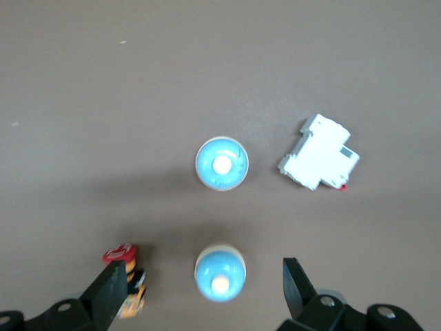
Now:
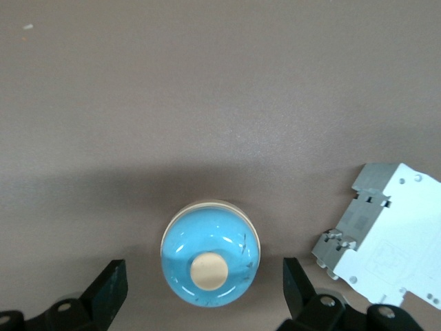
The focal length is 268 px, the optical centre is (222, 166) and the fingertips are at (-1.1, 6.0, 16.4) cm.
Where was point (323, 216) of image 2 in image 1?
[284, 147]
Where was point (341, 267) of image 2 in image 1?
[287, 166]
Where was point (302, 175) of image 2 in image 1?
[273, 124]
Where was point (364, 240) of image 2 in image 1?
[299, 152]
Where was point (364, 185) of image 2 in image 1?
[304, 128]
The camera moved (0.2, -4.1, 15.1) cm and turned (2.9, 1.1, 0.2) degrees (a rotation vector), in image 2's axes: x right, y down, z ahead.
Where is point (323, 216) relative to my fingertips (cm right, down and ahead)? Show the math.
Match in image 1: (284, 147)
Lens distortion: small
With the camera's turn undone = (284, 147) rotated by (-2.9, -1.1, -0.2) degrees = (278, 160)
Disparity in y = 160 - 216 = -56 px
Pixels from centre = 160 - 166 = -6 px
Depth = (focal length · move down - pixels from centre · move ahead) / disparity = (268 · (-4.1) - (-6) · 15.1) / (-56) = (-1098.8 - (-90.6)) / (-56) = -1008.2 / (-56) = 18.0 cm
Right of the camera = (x - centre x) · depth / focal length = (323 - 222) · 18.0 / 268 = 6.8 cm
Down from the camera = (y - centre y) · depth / focal length = (216 - 166) · 18.0 / 268 = 3.4 cm
Offset = (right, down, depth) - fingertips = (6.8, 3.4, 18.0) - (-1.1, 6.0, 16.4) = (7.9, -2.6, 1.6) cm
If I closed now, would that point be between the fingertips? no
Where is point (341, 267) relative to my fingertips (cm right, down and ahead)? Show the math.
Match in image 1: (287, 166)
Lens distortion: small
With the camera's turn undone = (287, 166) rotated by (-2.9, -1.1, -0.2) degrees = (282, 179)
Disparity in y = 179 - 267 = -88 px
Pixels from centre = 179 - 166 = 13 px
Depth = (focal length · move down - pixels from centre · move ahead) / disparity = (268 · (-4.1) - 13 · 15.1) / (-88) = (-1098.8 - 196.3) / (-88) = -1295.1 / (-88) = 14.7 cm
Right of the camera = (x - centre x) · depth / focal length = (341 - 222) · 14.7 / 268 = 6.5 cm
Down from the camera = (y - centre y) · depth / focal length = (267 - 166) · 14.7 / 268 = 5.5 cm
Offset = (right, down, depth) - fingertips = (6.5, 5.5, 14.7) - (-1.1, 6.0, 16.4) = (7.6, -0.5, -1.7) cm
If I closed now, would that point be between the fingertips? no
